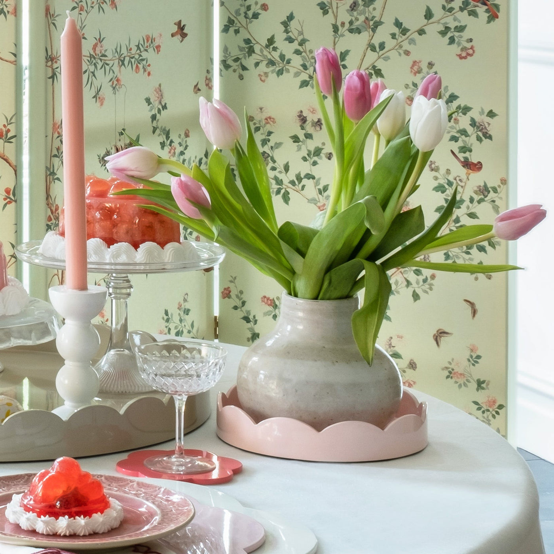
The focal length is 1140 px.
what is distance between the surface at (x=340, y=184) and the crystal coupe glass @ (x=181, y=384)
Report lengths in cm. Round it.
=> about 29 cm
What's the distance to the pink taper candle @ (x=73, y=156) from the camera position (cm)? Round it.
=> about 116 cm
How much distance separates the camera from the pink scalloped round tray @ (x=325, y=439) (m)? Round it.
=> about 1.21 m
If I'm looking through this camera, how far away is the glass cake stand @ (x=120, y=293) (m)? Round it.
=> about 1.36 m
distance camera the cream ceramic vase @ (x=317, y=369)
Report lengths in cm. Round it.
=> about 122 cm
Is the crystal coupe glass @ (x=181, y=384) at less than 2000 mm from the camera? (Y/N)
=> Y
